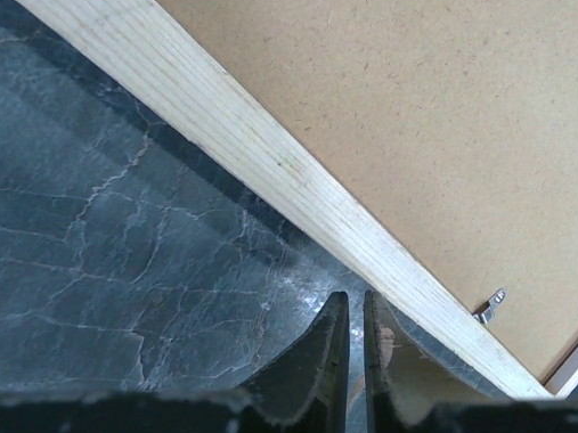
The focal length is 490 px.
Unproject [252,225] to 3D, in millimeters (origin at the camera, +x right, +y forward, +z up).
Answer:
(-10, 141, -3)

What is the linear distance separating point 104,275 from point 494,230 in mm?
132

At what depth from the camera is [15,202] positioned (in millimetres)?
114

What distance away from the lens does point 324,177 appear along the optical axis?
12.7 cm

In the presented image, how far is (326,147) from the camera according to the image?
0.435ft

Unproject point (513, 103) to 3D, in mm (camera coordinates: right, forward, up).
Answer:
(73, 154, 37)

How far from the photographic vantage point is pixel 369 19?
122 millimetres

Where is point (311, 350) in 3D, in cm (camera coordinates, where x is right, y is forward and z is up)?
(0.5, 9.6, -2.6)

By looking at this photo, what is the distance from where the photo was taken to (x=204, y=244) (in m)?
0.137

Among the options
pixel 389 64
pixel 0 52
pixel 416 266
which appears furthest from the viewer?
pixel 416 266

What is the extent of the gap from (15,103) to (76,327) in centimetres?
5.7

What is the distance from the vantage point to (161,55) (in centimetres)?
10.3

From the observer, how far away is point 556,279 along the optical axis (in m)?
0.212

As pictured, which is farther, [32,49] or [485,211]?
[485,211]

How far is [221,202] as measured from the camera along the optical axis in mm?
134

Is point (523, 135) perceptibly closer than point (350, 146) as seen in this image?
No

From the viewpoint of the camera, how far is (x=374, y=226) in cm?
14.1

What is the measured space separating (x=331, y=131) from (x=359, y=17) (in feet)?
0.094

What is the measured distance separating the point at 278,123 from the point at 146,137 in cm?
3.0

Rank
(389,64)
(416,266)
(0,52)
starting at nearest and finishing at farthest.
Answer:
(0,52), (389,64), (416,266)

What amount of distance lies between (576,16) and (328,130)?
95 millimetres

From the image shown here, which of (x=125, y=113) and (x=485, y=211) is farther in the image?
(x=485, y=211)

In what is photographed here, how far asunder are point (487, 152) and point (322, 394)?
0.377 ft
